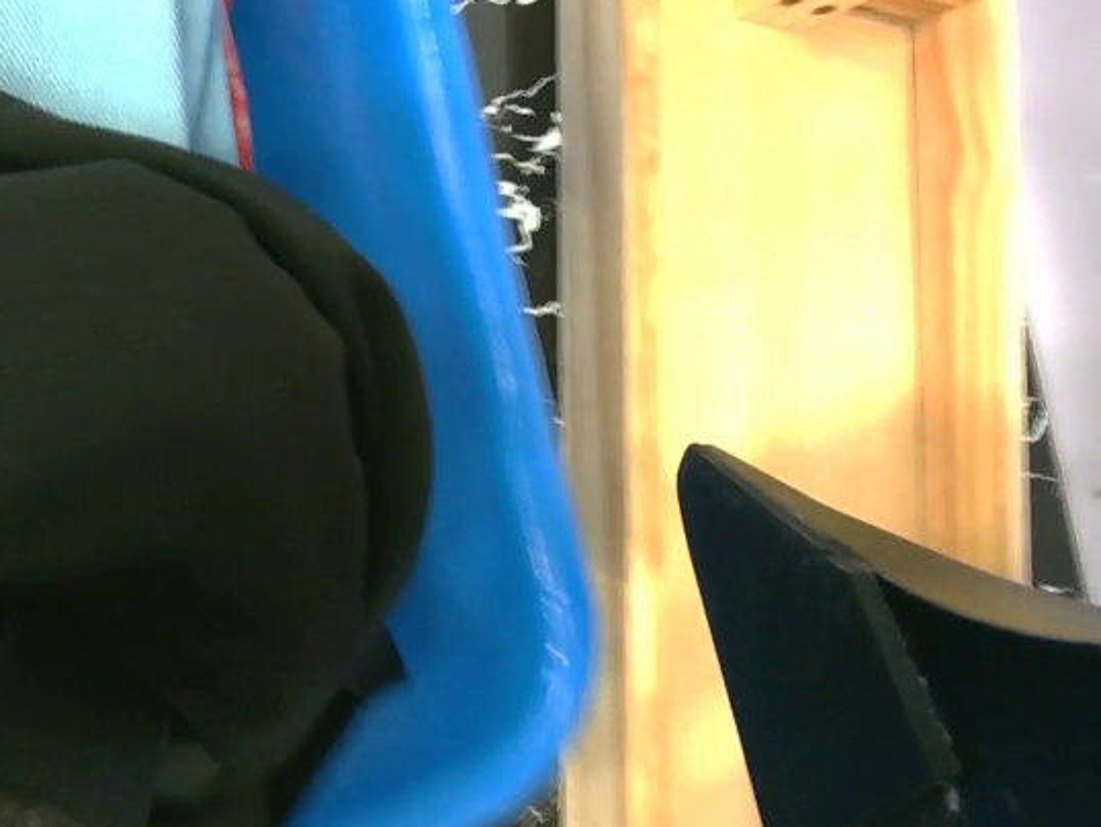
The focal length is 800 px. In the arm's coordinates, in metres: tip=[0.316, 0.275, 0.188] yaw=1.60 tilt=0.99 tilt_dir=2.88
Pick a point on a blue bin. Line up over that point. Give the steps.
Blue bin: at (361, 84)
Where the gripper would land: (272, 436)
Gap right in the image ≈ 0.005 m
Gap up in the image ≈ 0.100 m
Image right, in the arm's axes = (cos(yaw), sin(yaw)) = (cos(1.60), sin(1.60)) = (-0.029, 1.000)
Image up, in the arm's axes = (-sin(yaw), cos(yaw)) = (-1.000, -0.029)
Move = gap right × image right + gap up × image up = 0.005 × (-0.029, 1.000) + 0.100 × (-1.000, -0.029) = (-0.100, 0.002) m
Goal = tip + move = (0.316, 0.275) + (-0.100, 0.002) = (0.216, 0.277) m
Distance to move = √((-0.100)² + 0.002²) = 0.100 m
Already lined up (within 0.02 m)? 0.100 ≥ 0.02, so no
